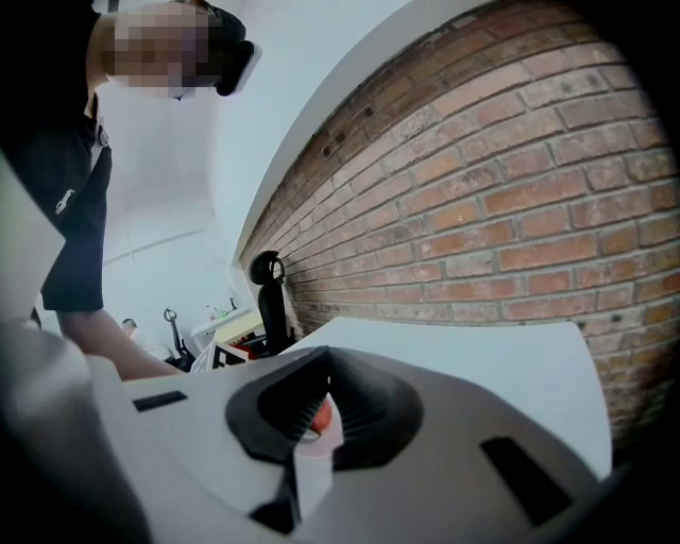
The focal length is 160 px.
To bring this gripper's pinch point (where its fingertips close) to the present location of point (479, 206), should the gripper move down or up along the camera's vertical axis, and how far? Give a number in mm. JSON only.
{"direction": "up", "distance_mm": 183}

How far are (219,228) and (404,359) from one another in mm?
2488

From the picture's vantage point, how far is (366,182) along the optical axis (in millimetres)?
415

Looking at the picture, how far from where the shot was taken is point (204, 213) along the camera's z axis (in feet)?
6.228

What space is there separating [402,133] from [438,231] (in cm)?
24.9

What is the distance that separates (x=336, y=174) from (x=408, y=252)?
0.335 metres

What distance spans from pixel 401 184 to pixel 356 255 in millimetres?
259

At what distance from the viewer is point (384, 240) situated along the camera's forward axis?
0.440 meters

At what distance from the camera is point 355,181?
438 mm

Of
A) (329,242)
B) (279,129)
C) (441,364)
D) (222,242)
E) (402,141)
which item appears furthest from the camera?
(222,242)

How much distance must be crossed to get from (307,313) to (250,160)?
34.14 inches

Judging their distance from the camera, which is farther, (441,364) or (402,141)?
(402,141)

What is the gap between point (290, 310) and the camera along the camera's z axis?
113.5cm

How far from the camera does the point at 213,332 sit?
4.720ft

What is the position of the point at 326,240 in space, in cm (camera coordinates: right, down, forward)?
(-4.6, -12.0, 61.5)

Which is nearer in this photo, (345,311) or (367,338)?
(367,338)

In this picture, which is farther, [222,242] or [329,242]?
[222,242]

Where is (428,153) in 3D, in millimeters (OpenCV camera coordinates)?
(197, -258, 277)

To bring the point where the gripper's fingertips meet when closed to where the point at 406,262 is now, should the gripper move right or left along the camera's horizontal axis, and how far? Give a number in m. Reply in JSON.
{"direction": "right", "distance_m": 0.189}

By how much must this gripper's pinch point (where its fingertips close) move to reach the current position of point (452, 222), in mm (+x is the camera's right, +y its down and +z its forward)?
(253, -159, 192)

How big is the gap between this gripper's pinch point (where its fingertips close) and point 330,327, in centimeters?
56.0

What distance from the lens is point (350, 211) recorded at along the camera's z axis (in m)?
0.490

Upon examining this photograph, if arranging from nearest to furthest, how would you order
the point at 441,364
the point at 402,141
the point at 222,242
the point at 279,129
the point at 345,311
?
the point at 441,364 < the point at 402,141 < the point at 279,129 < the point at 345,311 < the point at 222,242

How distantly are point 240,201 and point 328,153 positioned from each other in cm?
67.9

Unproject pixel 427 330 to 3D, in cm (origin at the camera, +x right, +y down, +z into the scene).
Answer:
(24.3, 16.2, 39.1)

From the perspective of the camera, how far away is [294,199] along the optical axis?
676 mm

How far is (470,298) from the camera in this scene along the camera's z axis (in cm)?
31.2
